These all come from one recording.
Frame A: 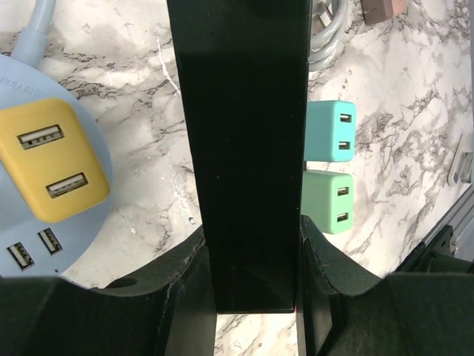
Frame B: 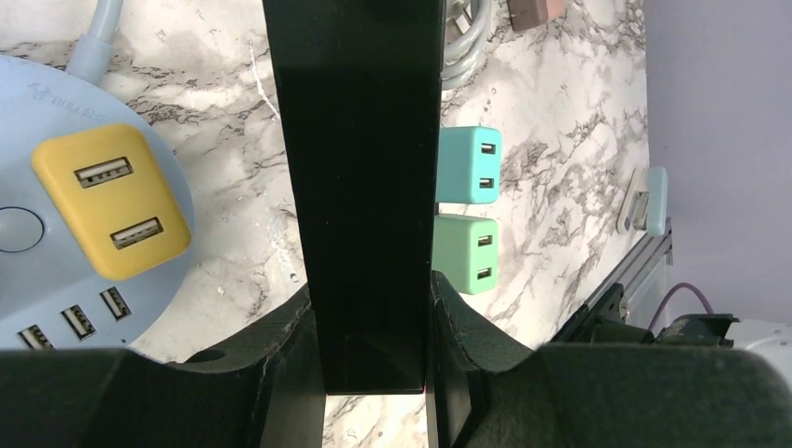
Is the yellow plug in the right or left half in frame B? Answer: left
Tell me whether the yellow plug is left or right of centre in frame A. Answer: left
